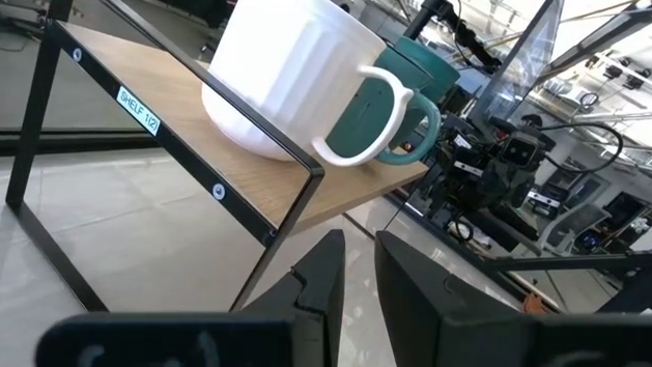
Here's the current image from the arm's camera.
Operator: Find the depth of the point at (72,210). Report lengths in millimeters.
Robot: Around 327 mm.
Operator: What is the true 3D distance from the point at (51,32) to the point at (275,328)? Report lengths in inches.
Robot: approx 11 in
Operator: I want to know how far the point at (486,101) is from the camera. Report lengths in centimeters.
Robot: Roughly 81 cm from the viewpoint.
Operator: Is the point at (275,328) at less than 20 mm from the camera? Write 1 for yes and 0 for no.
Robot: 0
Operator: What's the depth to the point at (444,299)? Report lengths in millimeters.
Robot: Its depth is about 62 mm.
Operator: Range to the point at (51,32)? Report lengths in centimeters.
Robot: The camera is 22 cm from the point at (51,32).
